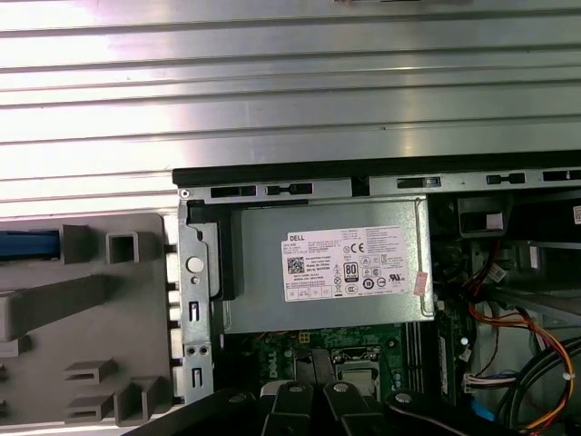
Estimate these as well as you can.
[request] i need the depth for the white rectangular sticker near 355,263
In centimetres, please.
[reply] about 22.3 centimetres
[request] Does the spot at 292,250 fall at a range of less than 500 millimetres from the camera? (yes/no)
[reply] yes
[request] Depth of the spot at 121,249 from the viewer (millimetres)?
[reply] about 346 millimetres
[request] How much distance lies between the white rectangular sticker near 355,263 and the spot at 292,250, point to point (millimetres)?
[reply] about 40 millimetres
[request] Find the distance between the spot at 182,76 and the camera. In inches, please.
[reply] about 15.2 inches
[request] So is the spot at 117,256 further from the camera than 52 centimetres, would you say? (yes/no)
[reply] no
